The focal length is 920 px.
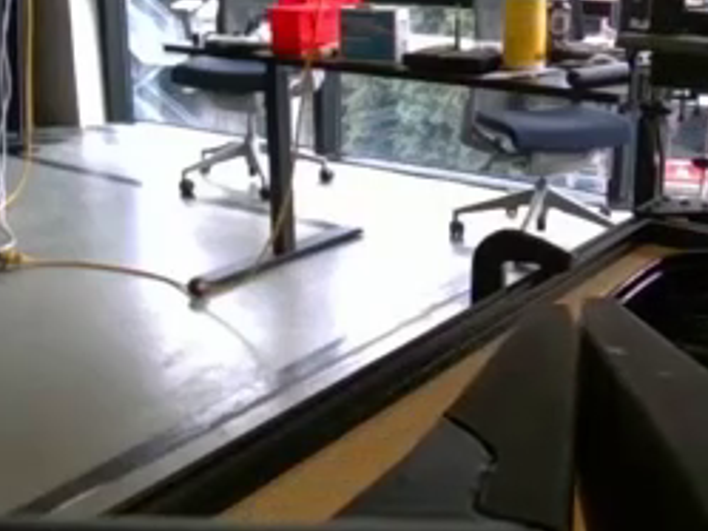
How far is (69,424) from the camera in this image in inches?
84.70

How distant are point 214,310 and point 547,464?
2.697m

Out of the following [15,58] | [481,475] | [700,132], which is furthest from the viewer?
[15,58]

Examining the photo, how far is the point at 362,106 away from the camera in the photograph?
12.866 ft

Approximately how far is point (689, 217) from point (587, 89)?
130.8 centimetres

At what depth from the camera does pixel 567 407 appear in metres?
0.075

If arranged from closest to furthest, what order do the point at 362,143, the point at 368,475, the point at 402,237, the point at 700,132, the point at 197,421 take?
the point at 368,475 → the point at 197,421 → the point at 700,132 → the point at 402,237 → the point at 362,143

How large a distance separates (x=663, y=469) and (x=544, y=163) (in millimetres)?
3163

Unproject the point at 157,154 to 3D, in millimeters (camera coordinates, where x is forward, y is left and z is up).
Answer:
(4551, 916, 537)

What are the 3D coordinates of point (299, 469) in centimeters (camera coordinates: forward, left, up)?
(48.8, 2.5, -10.3)

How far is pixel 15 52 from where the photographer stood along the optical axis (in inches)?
174.34

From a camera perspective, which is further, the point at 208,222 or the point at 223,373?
the point at 208,222

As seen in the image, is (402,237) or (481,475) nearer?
(481,475)

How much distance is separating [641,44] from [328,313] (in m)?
1.648

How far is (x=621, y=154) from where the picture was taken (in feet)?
9.669

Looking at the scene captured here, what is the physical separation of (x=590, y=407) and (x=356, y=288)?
2777mm

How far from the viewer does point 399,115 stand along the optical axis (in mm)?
3819

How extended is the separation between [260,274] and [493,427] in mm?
2937

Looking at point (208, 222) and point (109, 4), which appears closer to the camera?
point (208, 222)

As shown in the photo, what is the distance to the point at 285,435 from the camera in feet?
1.641

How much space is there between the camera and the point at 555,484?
63 mm

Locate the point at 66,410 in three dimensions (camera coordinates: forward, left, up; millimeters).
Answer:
(2224, 634, -321)

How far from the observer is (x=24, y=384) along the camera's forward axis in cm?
234.2
